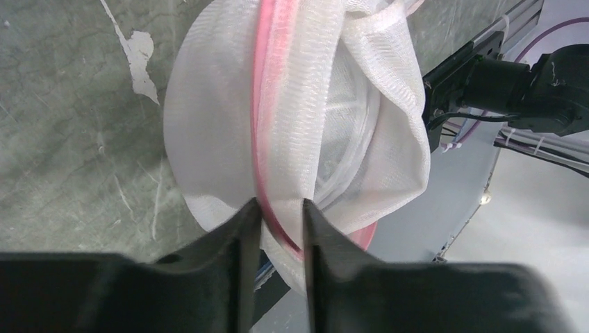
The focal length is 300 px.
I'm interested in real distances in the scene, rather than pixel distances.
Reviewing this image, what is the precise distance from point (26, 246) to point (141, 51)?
104 mm

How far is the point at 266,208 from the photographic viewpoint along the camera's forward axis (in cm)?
13.4

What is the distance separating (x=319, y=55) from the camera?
0.12 m

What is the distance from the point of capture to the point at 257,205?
13.2 cm

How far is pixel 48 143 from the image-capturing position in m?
0.13

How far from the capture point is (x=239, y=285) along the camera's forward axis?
0.09m

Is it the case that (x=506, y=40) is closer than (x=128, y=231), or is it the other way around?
(x=128, y=231)

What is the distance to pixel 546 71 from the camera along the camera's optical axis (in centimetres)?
32.0

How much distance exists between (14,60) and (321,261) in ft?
0.44

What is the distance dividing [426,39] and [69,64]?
0.31 m

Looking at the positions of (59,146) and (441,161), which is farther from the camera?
(441,161)

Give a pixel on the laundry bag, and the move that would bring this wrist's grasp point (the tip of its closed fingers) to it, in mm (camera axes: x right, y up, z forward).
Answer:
(208, 139), offset (-34, 31, -9)

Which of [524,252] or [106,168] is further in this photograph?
[524,252]

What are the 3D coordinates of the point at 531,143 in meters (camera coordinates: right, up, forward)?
(0.504, 0.053, 0.630)

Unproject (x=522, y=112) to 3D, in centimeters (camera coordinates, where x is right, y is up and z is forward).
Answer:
(25.8, 6.4, 33.4)

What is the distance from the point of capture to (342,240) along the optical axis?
0.303 feet

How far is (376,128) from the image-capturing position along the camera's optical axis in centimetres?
22.9

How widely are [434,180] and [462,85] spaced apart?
0.16m
